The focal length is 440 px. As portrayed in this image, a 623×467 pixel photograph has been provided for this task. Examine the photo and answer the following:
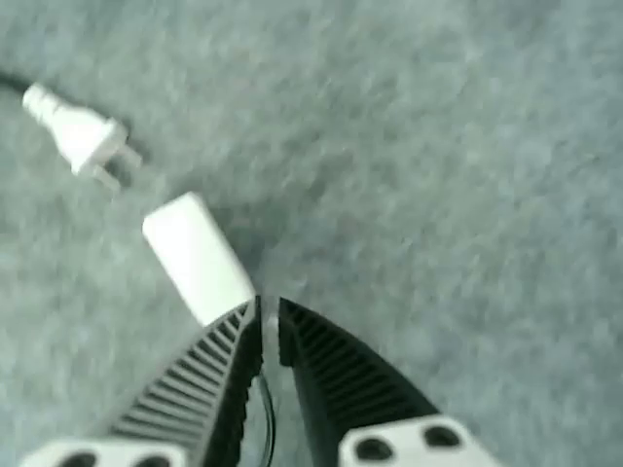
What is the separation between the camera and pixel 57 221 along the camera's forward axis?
0.583 ft

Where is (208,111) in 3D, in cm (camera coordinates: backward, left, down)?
(-18.0, 4.1, -5.0)

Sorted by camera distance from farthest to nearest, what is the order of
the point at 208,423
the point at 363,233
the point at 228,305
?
the point at 363,233
the point at 228,305
the point at 208,423

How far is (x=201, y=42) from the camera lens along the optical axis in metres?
0.181

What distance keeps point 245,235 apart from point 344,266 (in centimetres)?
4.1

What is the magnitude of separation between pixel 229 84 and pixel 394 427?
149 mm

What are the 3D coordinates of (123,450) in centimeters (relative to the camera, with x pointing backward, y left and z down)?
(-7.1, 3.0, 3.5)

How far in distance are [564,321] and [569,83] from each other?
0.096 m

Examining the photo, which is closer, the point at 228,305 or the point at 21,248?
the point at 228,305

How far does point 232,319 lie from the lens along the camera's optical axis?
0.115 meters

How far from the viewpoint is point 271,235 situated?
17.7cm

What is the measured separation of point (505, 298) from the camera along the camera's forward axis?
175mm

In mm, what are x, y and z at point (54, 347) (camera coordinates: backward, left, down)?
(-175, 101, 45)

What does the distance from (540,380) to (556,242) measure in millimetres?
55

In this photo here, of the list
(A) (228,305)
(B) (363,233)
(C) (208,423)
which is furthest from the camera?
(B) (363,233)

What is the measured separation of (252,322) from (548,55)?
16.2 centimetres

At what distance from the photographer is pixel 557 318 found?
174 millimetres

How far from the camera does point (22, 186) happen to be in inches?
7.03

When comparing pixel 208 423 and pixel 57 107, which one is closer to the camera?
pixel 208 423

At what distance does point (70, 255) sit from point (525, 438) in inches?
7.59

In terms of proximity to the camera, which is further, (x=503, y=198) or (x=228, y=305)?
(x=503, y=198)

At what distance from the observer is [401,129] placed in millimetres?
179

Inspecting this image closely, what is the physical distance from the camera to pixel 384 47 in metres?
0.180
